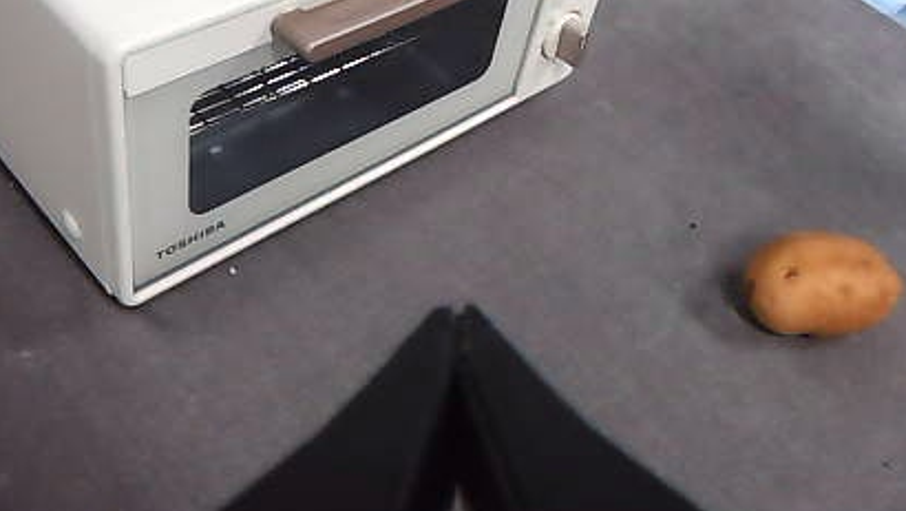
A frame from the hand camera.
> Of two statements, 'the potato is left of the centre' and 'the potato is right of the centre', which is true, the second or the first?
The second.
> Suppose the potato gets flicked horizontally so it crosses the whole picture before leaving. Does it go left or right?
Left.
